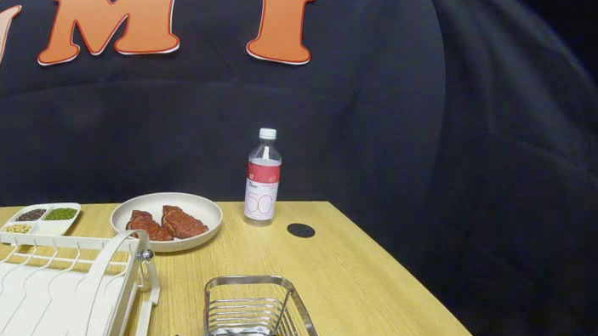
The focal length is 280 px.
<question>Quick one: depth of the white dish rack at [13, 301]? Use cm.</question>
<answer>Approx. 14 cm.</answer>
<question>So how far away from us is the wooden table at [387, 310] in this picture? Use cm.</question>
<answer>Approx. 31 cm.</answer>
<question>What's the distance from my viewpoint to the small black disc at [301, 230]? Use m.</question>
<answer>Approx. 0.50 m.</answer>
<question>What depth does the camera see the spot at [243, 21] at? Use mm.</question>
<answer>Approx. 552 mm.</answer>
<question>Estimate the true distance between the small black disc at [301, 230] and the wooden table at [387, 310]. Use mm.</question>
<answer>Approx. 238 mm.</answer>
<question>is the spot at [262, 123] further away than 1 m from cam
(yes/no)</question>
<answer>No.</answer>
